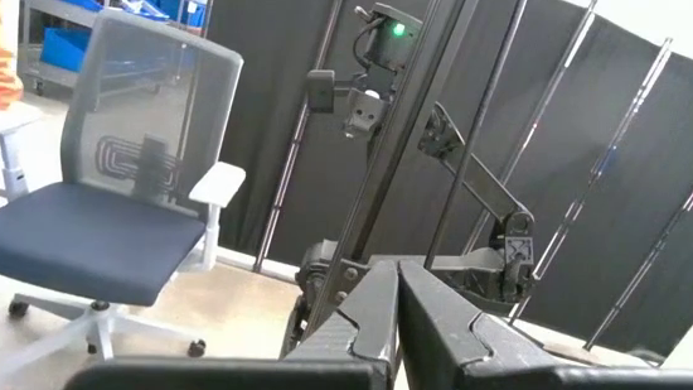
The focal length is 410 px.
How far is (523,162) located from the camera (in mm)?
2018

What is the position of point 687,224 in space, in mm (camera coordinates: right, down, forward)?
(1788, 152, 2099)

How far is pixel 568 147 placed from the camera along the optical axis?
2.00 m

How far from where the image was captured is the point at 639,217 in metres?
2.12

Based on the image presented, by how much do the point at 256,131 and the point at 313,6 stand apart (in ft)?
1.78

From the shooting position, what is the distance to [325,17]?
160.7cm

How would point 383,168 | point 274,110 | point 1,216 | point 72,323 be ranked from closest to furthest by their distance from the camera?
point 383,168 < point 1,216 < point 72,323 < point 274,110

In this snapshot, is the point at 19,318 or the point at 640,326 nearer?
the point at 19,318

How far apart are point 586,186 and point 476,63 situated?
2.881ft

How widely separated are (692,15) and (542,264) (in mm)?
1353

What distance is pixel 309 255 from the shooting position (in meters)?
0.56

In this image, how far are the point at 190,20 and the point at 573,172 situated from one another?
2.51m

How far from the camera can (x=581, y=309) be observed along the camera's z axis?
2.31 m

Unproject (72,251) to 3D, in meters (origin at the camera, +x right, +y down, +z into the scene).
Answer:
(-0.621, 0.129, 0.919)

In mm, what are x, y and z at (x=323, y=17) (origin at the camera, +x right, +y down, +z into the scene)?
(-91, -697, 1608)

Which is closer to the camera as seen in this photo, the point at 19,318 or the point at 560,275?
the point at 19,318

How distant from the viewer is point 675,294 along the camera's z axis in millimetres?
2199

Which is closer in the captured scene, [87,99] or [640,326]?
[87,99]

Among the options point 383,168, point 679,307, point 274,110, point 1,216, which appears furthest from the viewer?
point 679,307

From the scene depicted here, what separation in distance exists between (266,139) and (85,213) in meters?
0.80

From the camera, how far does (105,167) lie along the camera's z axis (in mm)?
1141

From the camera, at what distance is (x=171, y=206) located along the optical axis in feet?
3.94

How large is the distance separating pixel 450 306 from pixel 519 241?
0.56 metres
